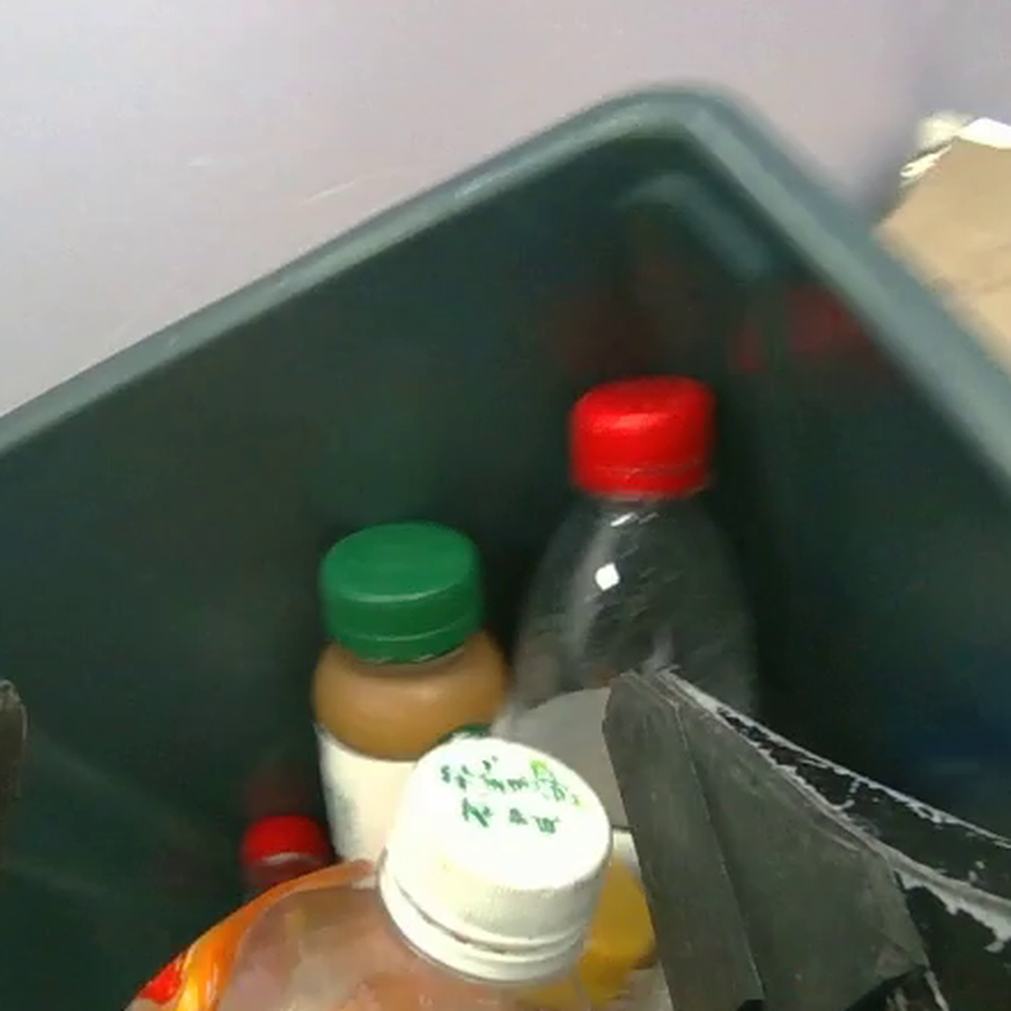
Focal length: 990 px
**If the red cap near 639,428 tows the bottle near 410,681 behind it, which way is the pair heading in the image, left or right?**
Right

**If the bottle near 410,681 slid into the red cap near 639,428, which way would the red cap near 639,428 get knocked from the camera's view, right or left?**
Right

